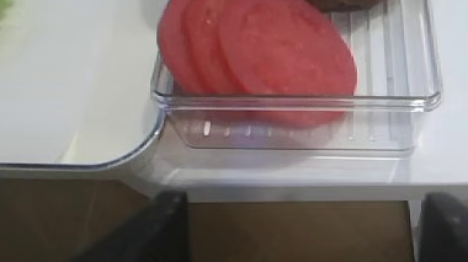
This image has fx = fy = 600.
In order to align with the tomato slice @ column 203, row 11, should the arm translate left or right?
left

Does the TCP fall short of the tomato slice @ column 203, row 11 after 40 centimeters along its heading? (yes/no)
no

